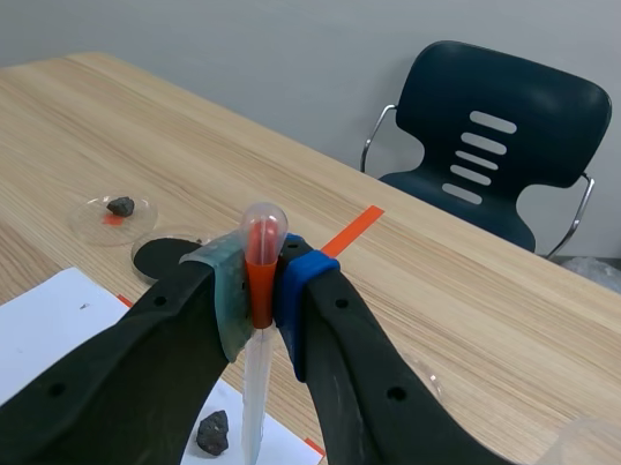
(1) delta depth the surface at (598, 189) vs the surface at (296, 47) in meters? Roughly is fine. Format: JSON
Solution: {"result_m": 0.36}
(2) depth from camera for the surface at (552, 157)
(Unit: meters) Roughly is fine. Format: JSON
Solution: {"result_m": 1.03}
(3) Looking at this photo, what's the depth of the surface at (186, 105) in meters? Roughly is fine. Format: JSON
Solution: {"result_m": 0.75}
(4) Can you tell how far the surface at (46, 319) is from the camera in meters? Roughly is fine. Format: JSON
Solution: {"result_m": 0.39}
